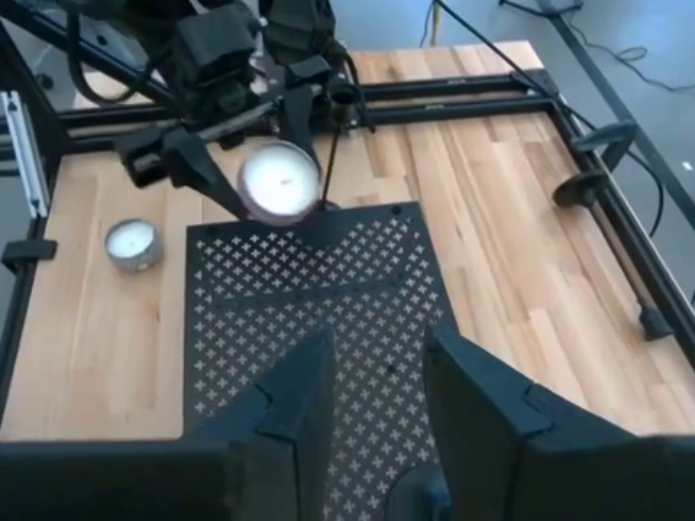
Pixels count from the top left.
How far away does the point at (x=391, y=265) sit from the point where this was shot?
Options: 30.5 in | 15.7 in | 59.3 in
15.7 in
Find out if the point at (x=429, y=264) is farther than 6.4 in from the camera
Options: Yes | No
Yes
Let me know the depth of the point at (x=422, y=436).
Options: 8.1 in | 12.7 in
12.7 in
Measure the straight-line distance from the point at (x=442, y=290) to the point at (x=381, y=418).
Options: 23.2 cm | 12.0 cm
12.0 cm
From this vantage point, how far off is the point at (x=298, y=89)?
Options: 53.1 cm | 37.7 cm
37.7 cm
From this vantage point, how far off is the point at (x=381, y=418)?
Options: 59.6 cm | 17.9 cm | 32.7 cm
32.7 cm
